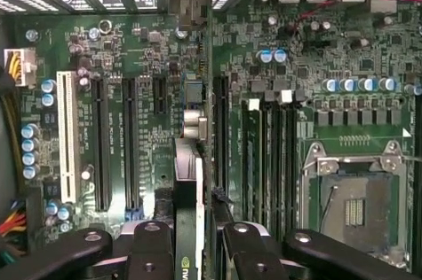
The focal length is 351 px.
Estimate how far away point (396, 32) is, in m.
0.244
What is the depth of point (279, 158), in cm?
24.2
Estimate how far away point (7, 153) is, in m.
0.231
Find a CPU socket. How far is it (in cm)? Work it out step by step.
Pixel: (353, 203)
Endpoints: (302, 202), (406, 202)
Size in the image = 406 - 302 = 104 px
Physical size: about 7.8 cm
Distance = focal length * physical size / size in the image = 351 * 7.8 / 104 = 26.3 cm
